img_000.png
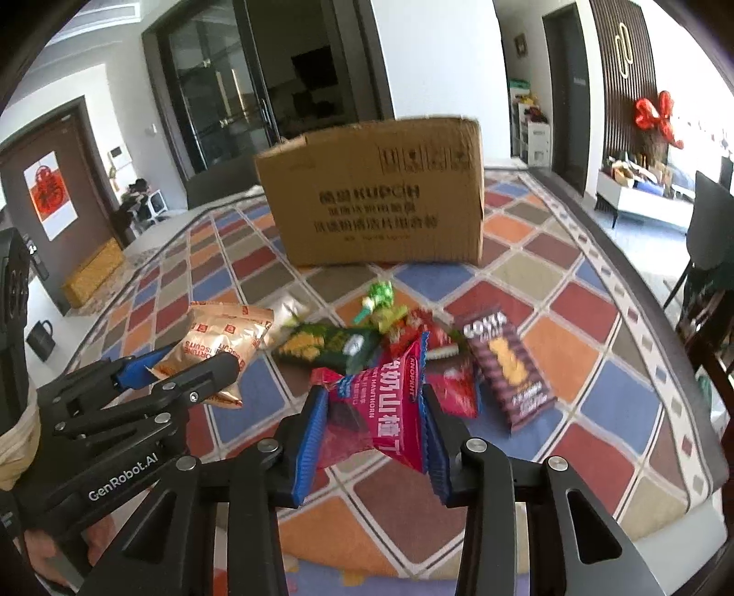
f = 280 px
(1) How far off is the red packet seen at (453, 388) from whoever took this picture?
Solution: 17.9 cm.
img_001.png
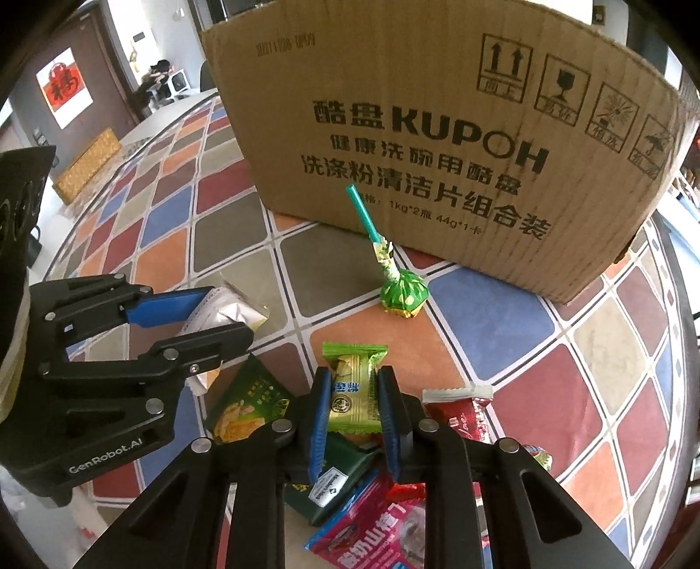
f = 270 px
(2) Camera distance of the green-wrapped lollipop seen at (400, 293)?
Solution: 13.3 cm.
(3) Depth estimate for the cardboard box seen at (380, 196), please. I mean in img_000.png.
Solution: 26.1 cm.
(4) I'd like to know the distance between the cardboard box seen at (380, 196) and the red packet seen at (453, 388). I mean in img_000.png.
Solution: 19.0 cm.
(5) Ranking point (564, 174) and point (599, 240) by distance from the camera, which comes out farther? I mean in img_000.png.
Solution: Point (564, 174).
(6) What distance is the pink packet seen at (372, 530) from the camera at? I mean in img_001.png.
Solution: 8.8 cm.
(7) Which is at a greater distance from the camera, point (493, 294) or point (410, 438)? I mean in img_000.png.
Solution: Point (493, 294).
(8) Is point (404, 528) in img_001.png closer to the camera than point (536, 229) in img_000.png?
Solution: Yep.
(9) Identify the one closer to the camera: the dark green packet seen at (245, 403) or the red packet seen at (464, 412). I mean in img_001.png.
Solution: The red packet.
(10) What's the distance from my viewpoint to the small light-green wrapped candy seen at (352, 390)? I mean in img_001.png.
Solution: 11.1 cm.
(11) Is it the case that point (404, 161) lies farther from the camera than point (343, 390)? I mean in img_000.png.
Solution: Yep.
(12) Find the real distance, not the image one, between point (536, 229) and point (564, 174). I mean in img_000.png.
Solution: 331.4 cm.
